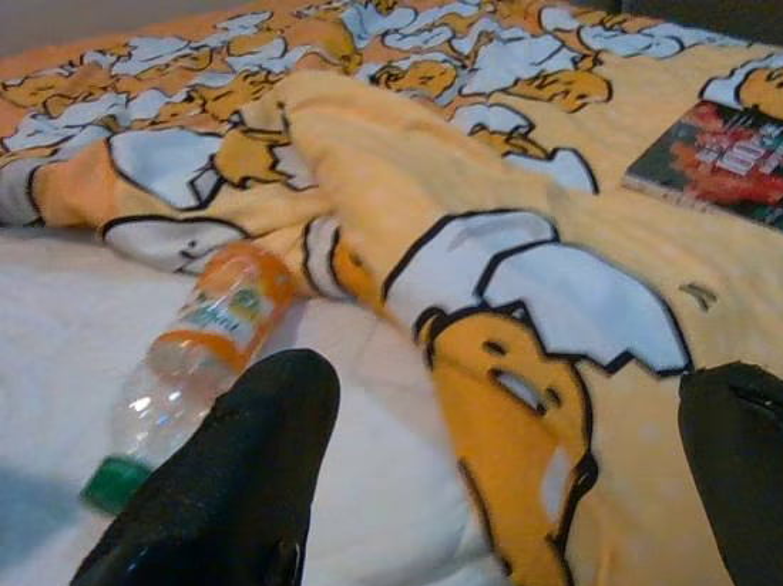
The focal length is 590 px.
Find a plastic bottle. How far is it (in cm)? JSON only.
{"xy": [192, 363], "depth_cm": 32.2}
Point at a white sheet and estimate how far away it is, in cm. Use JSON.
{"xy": [86, 343], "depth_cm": 41.3}
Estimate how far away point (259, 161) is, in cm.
50.5
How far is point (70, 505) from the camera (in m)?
0.31
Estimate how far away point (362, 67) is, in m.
0.77
